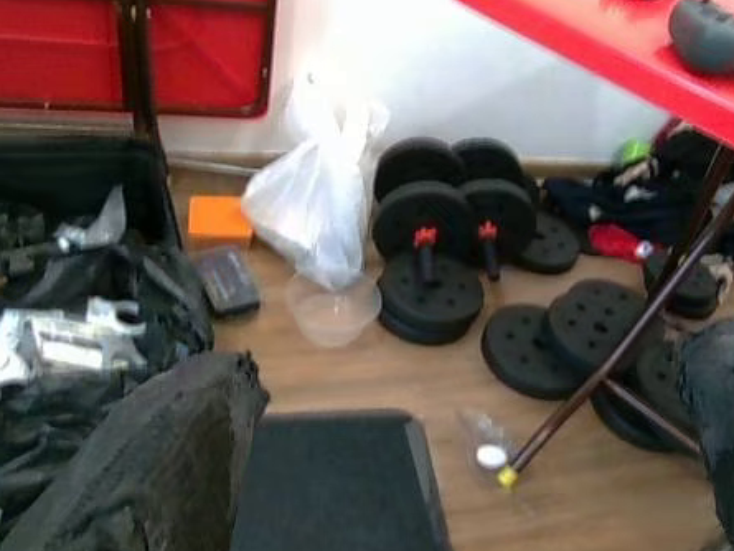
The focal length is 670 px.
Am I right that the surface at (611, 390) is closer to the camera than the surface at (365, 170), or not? Yes
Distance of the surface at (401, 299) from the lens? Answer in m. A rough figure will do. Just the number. 1.2
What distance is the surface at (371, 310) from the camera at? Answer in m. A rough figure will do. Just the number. 1.2
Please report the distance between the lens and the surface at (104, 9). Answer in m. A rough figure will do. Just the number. 1.1
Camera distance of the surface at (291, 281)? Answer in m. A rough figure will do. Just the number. 1.3
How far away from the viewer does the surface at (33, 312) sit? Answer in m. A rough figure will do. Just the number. 1.0
